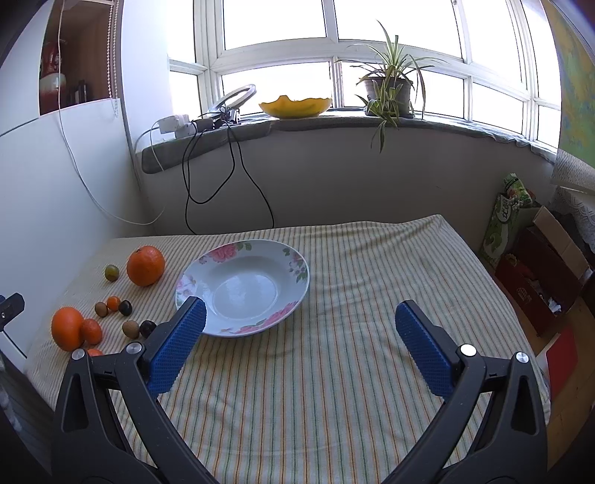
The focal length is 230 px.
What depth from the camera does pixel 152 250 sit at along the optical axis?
0.325 m

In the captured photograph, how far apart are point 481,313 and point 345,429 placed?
213 millimetres

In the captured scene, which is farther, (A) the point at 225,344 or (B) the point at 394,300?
(B) the point at 394,300

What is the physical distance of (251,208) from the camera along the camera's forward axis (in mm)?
622

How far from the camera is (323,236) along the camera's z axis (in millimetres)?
398

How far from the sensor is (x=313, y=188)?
1.927 feet

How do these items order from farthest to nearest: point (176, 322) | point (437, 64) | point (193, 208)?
point (437, 64) > point (193, 208) > point (176, 322)

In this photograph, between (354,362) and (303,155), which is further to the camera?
(303,155)

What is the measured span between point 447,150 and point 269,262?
1.808 feet

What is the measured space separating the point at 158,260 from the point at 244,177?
0.330 m

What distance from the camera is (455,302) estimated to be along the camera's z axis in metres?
0.235

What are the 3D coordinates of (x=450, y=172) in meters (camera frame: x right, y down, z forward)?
(0.431, -0.177, 0.530)

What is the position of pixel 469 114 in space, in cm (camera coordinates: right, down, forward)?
(108.9, -76.1, 99.9)

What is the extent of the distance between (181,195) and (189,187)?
88mm

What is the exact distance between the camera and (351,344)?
216 mm

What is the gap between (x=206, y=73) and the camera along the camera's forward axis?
99.4 cm

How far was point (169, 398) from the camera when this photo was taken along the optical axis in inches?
6.39

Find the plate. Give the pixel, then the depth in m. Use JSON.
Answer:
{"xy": [244, 286], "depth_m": 0.302}

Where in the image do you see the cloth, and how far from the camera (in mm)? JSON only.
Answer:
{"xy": [334, 372], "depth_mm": 191}
